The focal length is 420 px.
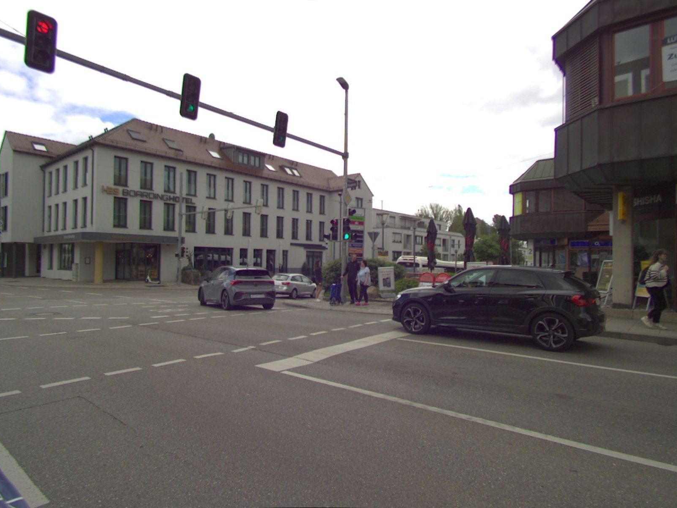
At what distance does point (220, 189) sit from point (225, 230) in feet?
12.9

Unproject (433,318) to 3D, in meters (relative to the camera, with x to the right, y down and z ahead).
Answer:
(1.91, 1.28, 8.72)

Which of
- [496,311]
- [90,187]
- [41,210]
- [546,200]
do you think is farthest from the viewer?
[41,210]

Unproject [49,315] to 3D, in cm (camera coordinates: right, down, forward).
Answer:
(-821, 168, 1155)

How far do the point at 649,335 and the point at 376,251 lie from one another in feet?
65.1

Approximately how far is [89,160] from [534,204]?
34.9 m

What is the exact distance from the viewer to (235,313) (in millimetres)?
13177

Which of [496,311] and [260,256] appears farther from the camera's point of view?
[260,256]

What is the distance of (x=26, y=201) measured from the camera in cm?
3799

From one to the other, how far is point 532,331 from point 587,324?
32.5 inches

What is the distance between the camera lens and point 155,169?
3496cm

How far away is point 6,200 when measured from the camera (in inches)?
1506

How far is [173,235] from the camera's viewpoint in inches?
1424

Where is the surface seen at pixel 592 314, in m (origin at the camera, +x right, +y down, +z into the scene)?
(4.10, 0.95, 7.08)

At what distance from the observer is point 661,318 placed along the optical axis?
30.8ft

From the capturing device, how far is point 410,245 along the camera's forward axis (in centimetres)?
7212

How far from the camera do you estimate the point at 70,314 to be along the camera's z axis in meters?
11.6

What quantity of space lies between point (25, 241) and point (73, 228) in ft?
26.1

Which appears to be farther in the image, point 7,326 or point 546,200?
point 546,200

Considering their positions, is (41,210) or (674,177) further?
(41,210)

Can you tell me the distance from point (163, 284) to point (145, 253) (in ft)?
20.3

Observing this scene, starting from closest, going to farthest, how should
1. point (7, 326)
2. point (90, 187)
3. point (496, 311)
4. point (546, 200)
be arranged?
1. point (496, 311)
2. point (7, 326)
3. point (90, 187)
4. point (546, 200)

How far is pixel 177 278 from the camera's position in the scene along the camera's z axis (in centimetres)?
3286
